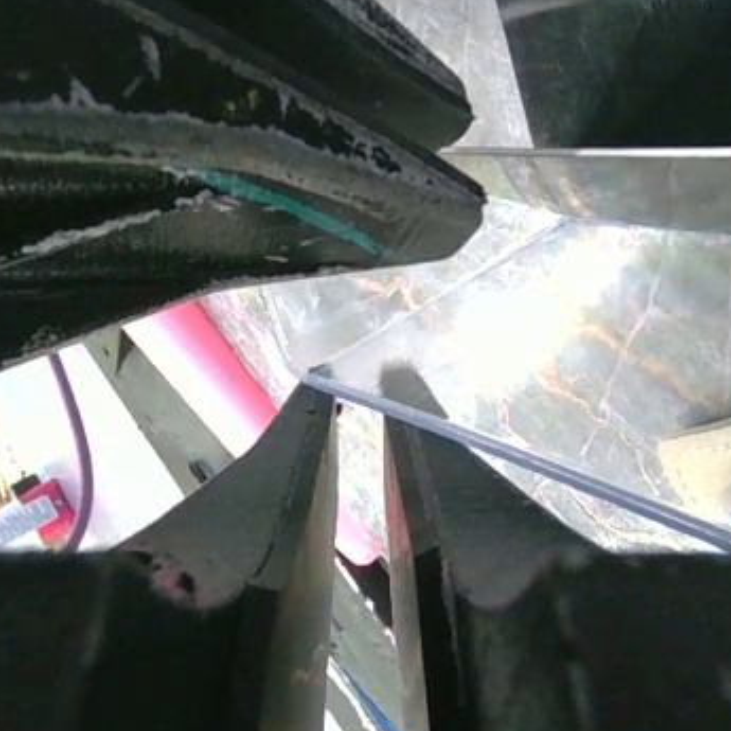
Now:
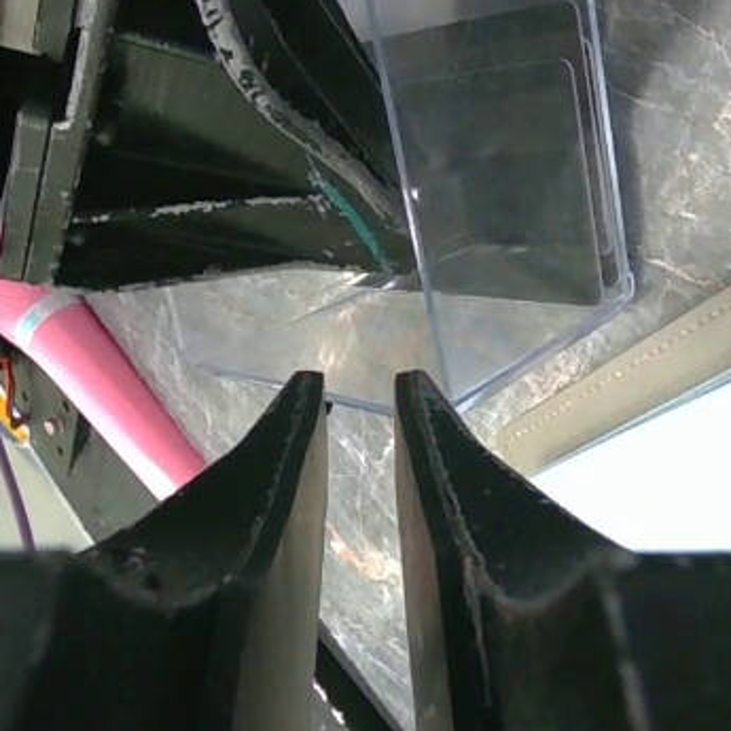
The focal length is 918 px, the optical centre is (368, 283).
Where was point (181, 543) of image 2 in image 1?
on the gripper
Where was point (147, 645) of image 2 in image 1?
on the gripper
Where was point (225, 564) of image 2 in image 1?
on the gripper
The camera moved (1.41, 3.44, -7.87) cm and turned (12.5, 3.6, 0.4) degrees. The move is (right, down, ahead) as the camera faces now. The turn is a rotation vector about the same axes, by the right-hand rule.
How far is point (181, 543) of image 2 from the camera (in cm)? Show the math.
In image 1: it moves with the camera, so can't triangulate
Estimated depth ≈ 7.9 cm
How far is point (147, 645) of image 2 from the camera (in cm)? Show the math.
In image 1: it moves with the camera, so can't triangulate
Estimated depth ≈ 4.4 cm
